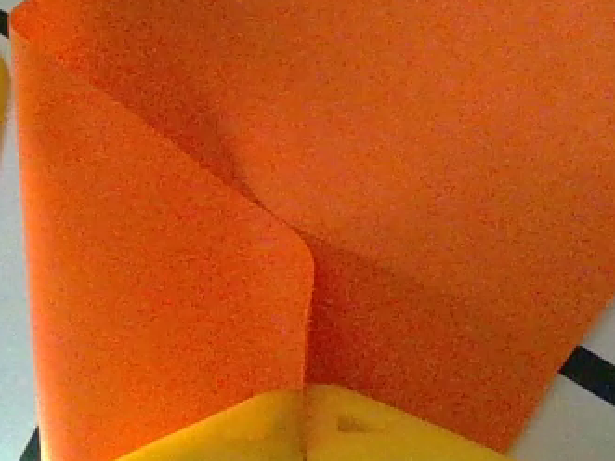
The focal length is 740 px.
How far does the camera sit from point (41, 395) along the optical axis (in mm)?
117

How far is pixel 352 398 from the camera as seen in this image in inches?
3.43

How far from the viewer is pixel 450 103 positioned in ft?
0.311

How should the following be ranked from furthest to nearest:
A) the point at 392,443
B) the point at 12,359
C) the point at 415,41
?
the point at 12,359
the point at 415,41
the point at 392,443

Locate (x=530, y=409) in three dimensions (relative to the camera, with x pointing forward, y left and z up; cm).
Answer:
(8.9, -2.6, -2.1)

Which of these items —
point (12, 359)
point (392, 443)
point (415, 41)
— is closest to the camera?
point (392, 443)

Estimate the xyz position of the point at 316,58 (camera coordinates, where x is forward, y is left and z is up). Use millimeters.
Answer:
(103, -1, 24)

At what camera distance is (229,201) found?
0.105 metres

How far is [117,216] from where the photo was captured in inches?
4.39

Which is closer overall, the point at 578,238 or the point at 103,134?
the point at 578,238

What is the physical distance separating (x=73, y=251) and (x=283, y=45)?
0.046 m

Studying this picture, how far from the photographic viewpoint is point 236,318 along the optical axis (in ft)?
0.335

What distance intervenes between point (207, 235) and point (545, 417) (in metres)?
0.050

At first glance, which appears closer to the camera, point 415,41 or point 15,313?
point 415,41

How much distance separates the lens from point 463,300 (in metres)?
0.092

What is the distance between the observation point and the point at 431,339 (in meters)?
0.094

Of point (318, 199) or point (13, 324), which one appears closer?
point (318, 199)

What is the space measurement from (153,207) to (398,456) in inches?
2.11

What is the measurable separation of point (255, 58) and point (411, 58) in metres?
0.024

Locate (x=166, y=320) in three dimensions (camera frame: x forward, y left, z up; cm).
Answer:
(10.6, 2.0, -1.3)

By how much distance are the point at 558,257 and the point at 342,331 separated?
0.094ft

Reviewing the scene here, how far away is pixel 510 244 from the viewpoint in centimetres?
9.1

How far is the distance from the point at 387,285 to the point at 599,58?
0.126 feet
